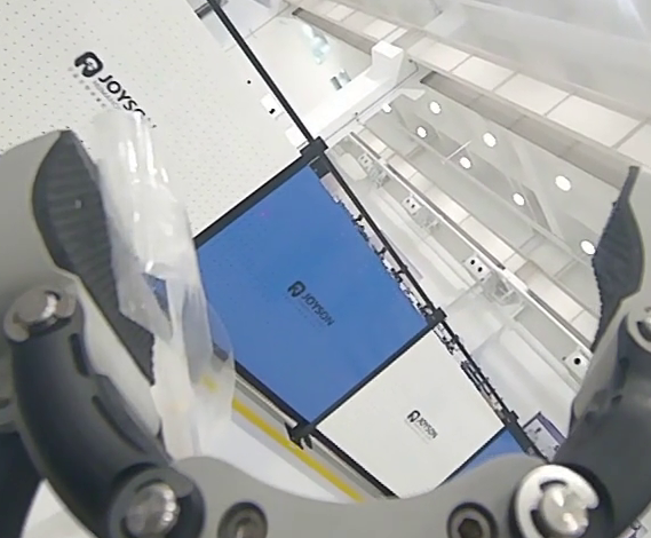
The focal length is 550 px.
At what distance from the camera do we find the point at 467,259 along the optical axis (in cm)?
1300.9

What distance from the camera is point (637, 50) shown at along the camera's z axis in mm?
8395

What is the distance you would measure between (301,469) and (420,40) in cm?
1231.1

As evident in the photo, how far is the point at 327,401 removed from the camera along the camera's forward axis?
11.221 ft

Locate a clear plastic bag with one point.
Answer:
[153, 252]

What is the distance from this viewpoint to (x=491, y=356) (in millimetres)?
12211

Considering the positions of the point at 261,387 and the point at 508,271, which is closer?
the point at 261,387

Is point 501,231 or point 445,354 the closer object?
point 445,354

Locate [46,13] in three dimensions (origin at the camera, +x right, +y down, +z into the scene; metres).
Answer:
(-1.031, -0.918, 1.888)

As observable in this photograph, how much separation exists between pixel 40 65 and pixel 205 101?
631 mm

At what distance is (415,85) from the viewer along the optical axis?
45.140ft

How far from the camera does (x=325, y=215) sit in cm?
274.8

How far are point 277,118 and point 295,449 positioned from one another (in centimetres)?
187.1

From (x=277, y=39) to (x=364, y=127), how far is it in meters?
3.548

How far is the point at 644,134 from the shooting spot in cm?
884.7

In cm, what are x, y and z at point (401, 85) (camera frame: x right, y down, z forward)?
(198.3, -474.2, 1367.5)

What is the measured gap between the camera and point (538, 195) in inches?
493.75
